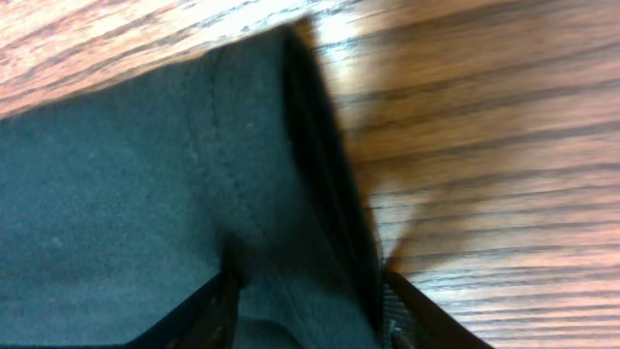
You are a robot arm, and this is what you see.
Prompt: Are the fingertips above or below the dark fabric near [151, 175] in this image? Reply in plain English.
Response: In the image, the fingertips are below the dark fabric near [151, 175].

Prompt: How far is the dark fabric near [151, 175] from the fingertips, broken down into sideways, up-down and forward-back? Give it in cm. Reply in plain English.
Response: That's 4.2 cm to the left, 3.5 cm up and 0.5 cm forward.

